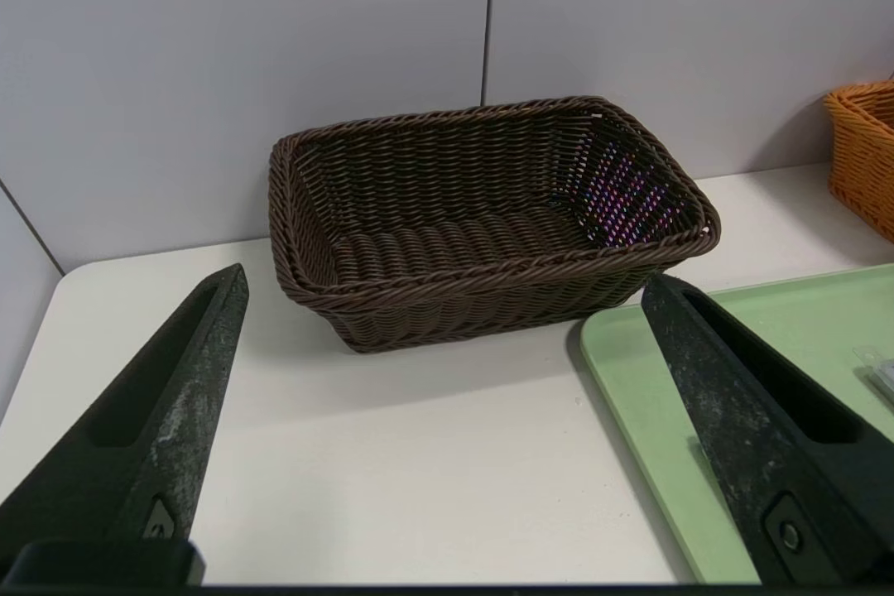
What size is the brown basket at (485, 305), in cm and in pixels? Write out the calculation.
Physical size ≈ 29.9 cm
Edges: (272, 250), (699, 187)
Apparent size = sqrt((699 - 272)^2 + (250 - 187)^2) = 432 px
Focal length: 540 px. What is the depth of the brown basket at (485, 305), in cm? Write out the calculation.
Distance from the camera = focal length * physical size / apparent size = 540 * 29.9 / 432 = 37.4 cm
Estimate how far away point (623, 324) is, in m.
0.418
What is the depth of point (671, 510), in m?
0.310
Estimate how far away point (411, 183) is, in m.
0.477
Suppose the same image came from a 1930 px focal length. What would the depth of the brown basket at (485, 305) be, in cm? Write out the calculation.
Distance from the camera = focal length * physical size / apparent size = 1930 * 29.9 / 432 = 133.6 cm
